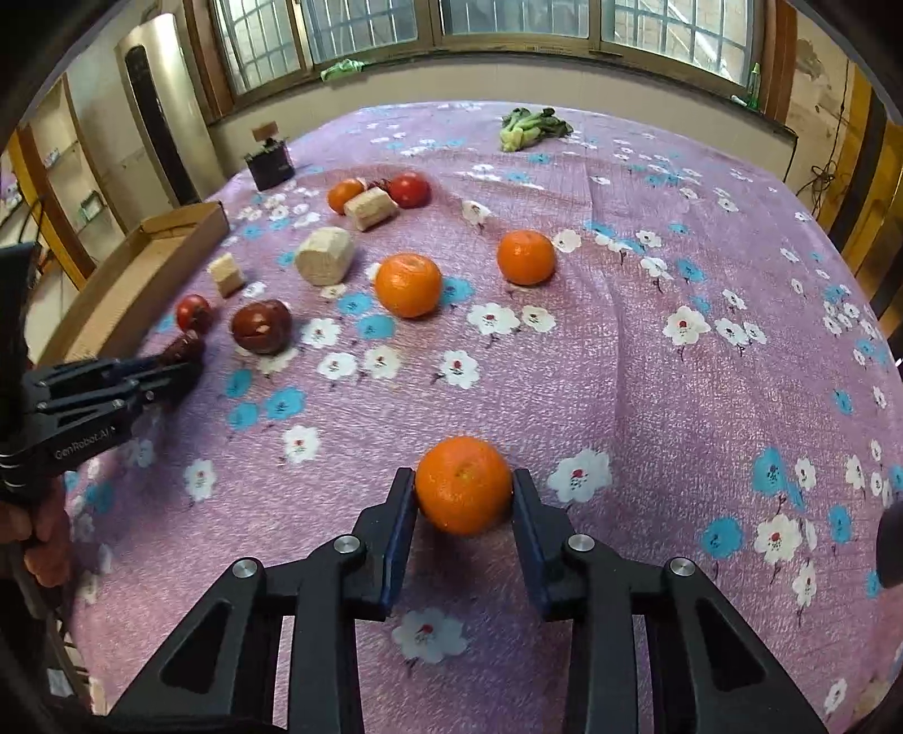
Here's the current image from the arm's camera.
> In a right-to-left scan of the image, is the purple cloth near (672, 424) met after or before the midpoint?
before
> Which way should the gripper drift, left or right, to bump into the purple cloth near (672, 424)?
right
